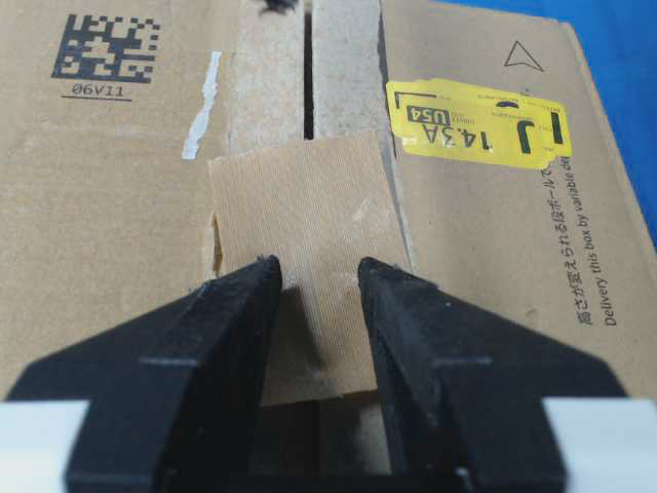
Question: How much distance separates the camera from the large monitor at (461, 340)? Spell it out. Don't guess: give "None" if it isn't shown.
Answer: None

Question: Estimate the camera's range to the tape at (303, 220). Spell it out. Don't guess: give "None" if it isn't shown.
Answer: one hundred seventy-four millimetres

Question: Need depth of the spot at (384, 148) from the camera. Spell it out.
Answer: one hundred ninety-nine millimetres

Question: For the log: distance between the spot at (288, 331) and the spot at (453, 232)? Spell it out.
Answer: fifty-five millimetres

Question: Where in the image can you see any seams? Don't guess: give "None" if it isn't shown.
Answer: (309, 72)

